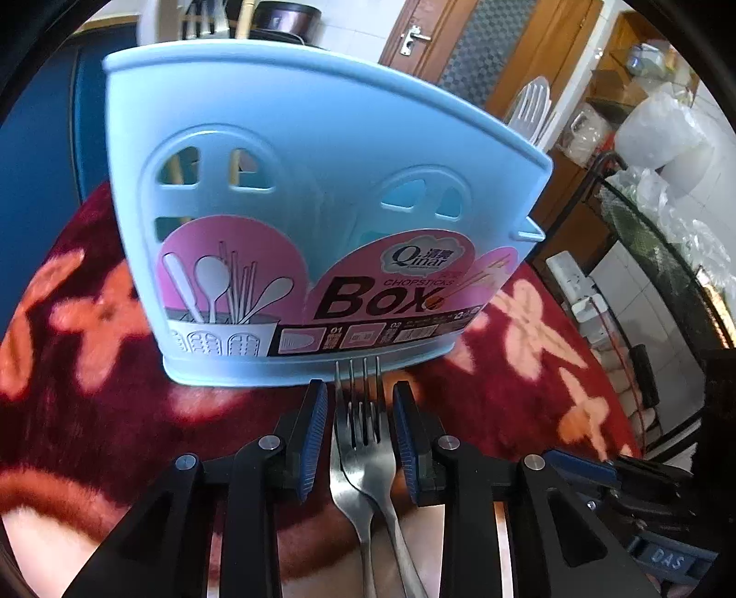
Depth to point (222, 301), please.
8.7 centimeters

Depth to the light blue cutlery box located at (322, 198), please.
6.9 centimeters

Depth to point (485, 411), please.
16.3 centimeters

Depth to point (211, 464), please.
6.5 centimeters

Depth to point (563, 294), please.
40.1 centimeters

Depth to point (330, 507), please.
10.2 centimeters

